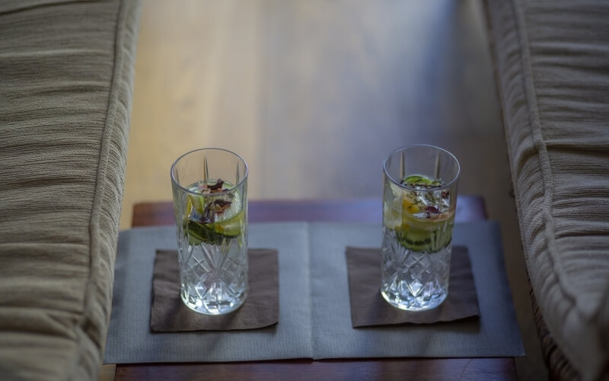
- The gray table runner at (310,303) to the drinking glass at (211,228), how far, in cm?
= 15.0
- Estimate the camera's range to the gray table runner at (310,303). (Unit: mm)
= 1107
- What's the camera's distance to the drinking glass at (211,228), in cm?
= 101.9
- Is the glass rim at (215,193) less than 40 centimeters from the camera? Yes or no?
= No.
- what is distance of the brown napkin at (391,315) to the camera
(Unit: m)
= 1.081
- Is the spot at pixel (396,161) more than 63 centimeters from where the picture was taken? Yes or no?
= Yes.
